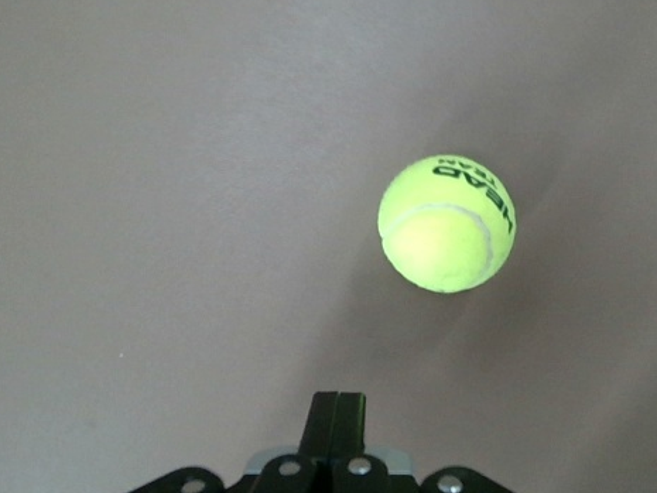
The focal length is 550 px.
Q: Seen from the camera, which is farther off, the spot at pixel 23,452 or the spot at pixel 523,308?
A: spot at pixel 23,452
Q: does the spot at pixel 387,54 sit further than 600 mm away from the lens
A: No
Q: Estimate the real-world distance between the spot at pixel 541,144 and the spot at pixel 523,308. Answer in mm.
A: 89
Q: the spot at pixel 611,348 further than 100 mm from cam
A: Yes
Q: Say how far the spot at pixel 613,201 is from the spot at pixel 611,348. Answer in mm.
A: 81
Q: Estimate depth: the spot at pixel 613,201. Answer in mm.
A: 278
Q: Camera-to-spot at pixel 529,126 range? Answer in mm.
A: 277
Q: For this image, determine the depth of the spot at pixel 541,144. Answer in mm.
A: 278
